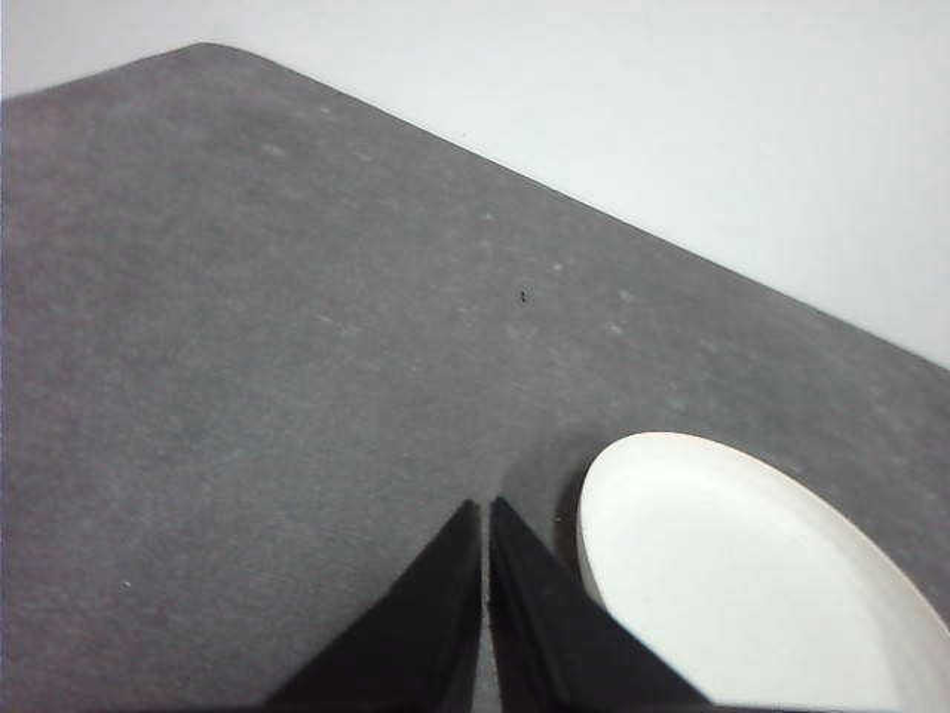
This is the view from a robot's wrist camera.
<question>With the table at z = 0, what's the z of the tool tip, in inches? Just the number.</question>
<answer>4.7</answer>
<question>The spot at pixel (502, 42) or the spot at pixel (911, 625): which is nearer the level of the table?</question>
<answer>spot at pixel (911, 625)</answer>
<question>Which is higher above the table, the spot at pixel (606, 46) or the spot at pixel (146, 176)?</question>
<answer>spot at pixel (606, 46)</answer>
